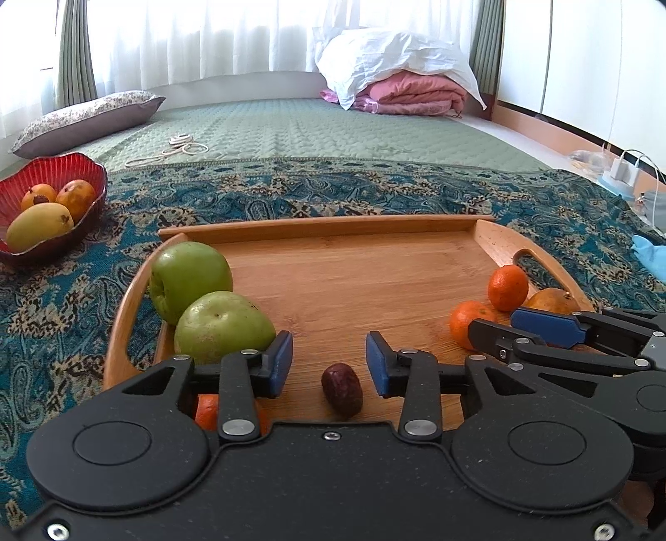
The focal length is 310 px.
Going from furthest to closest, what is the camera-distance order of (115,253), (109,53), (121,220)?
(109,53), (121,220), (115,253)

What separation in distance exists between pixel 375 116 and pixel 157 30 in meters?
1.178

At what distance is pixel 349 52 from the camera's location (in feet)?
3.650

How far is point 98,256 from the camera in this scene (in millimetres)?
268

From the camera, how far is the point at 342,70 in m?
1.140

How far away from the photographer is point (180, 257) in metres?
0.179

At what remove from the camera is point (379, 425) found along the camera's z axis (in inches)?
2.43

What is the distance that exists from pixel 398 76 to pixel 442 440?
136.5 cm

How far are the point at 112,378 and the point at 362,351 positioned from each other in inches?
6.17

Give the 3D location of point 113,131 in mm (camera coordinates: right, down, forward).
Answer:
(-842, -506, 900)

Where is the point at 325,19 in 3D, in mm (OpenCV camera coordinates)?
(-28, -1199, 1190)

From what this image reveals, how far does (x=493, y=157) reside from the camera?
2.394 ft

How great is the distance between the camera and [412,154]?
66.3 centimetres

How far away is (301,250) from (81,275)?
233mm

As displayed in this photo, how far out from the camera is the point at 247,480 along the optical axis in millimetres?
44

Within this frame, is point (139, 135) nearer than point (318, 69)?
Yes

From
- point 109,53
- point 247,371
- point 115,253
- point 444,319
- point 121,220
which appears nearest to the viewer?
point 247,371

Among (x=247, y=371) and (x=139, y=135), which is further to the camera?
(x=139, y=135)

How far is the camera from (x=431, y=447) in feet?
0.175

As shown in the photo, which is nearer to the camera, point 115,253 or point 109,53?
point 115,253

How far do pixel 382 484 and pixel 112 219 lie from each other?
0.420 m

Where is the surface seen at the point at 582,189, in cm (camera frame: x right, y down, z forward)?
(64.1, -18.5, 58.2)

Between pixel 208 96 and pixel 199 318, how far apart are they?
5.113 feet
